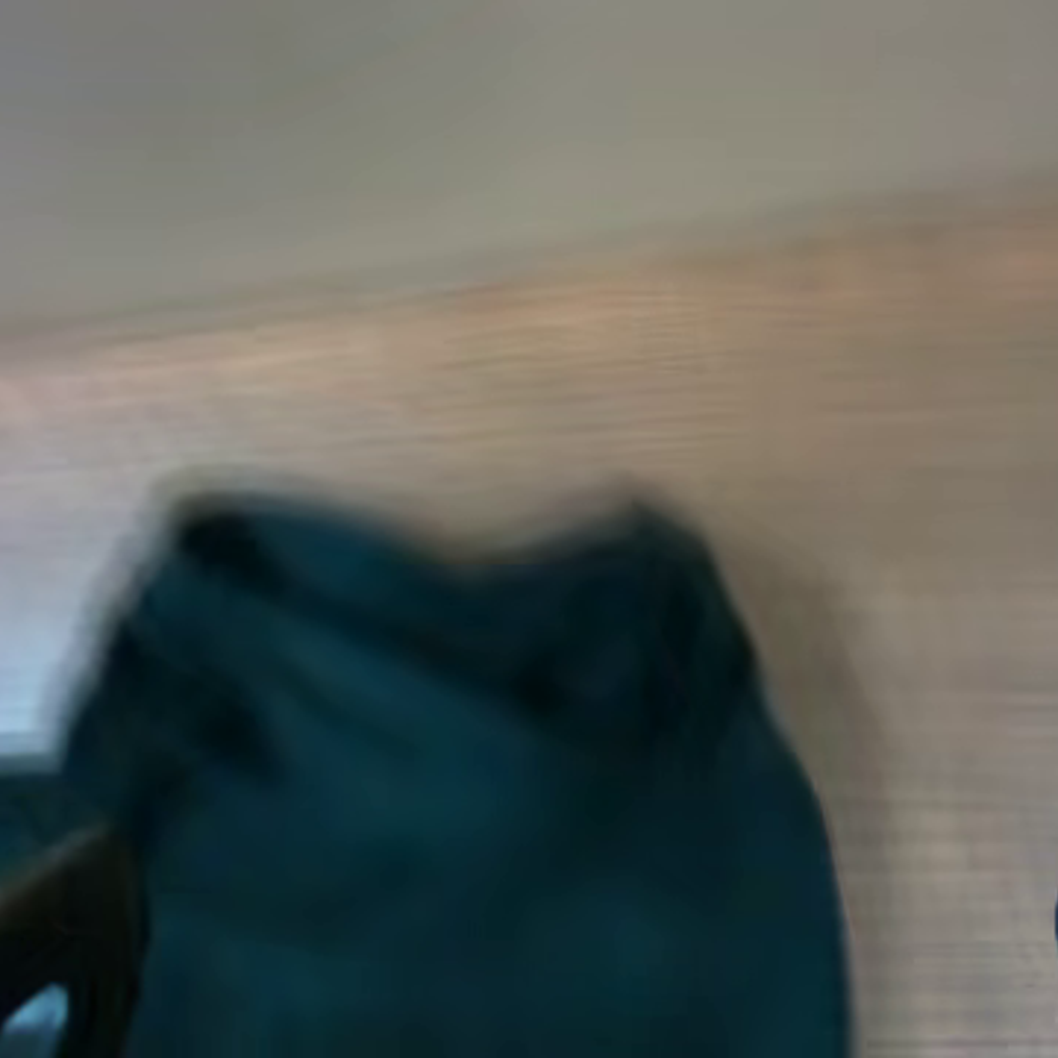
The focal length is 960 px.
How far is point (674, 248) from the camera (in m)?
0.230
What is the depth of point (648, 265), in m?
0.230
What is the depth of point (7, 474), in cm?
24.3
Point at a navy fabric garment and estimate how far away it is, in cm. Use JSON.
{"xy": [439, 768], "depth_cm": 20.3}
